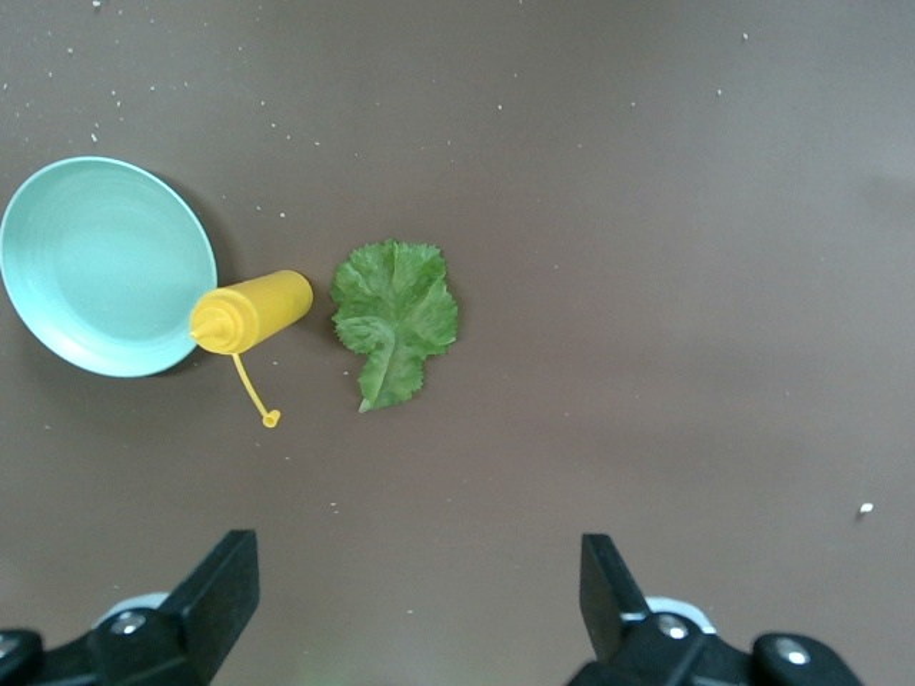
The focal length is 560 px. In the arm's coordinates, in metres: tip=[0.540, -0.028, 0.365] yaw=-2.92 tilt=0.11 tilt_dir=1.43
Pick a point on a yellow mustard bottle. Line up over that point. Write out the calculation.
Yellow mustard bottle: pixel (258, 312)
Spot straight below the gripper: (461, 322)
Error right in the picture ≈ -0.141 m
Error up in the picture ≈ 0.033 m
Picture right, in the arm's axes = (cos(yaw), sin(yaw)) = (cos(-2.92), sin(-2.92)) = (-0.976, -0.220)
Picture up, in the arm's axes = (-sin(yaw), cos(yaw)) = (0.220, -0.976)
Move = error right × picture right + error up × picture up = -0.141 × (-0.976, -0.220) + 0.033 × (0.220, -0.976) = (0.145, -0.001) m
Goal = tip + move = (0.540, -0.028) + (0.145, -0.001) = (0.685, -0.029) m
Distance to move = √(0.145² + (-0.001)²) = 0.145 m
Already lined up (within 0.02 m)? 0.145 ≥ 0.02, so no
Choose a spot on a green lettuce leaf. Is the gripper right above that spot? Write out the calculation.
Green lettuce leaf: pixel (393, 317)
Spot straight below the gripper: (461, 322)
Error right in the picture ≈ -0.062 m
Error up in the picture ≈ 0.007 m
Picture right, in the arm's axes = (cos(yaw), sin(yaw)) = (cos(-2.92), sin(-2.92)) = (-0.976, -0.220)
Picture up, in the arm's axes = (-sin(yaw), cos(yaw)) = (0.220, -0.976)
Move = error right × picture right + error up × picture up = -0.062 × (-0.976, -0.220) + 0.007 × (0.220, -0.976) = (0.062, 0.007) m
Goal = tip + move = (0.540, -0.028) + (0.062, 0.007) = (0.602, -0.021) m
Distance to move = √(0.062² + 0.007²) = 0.062 m
Lined up (within 0.02 m)? 0.062 ≥ 0.02, so no
